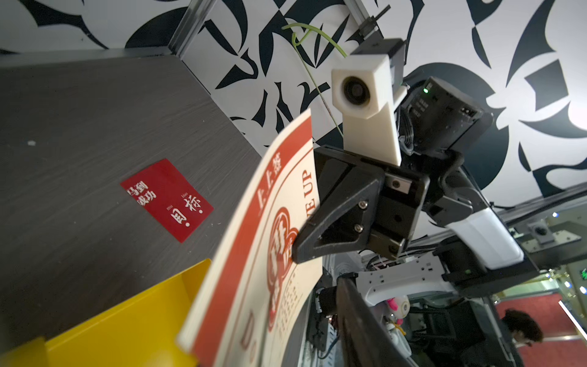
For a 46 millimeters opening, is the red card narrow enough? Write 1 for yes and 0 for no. 0
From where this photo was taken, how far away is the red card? about 398 millimeters
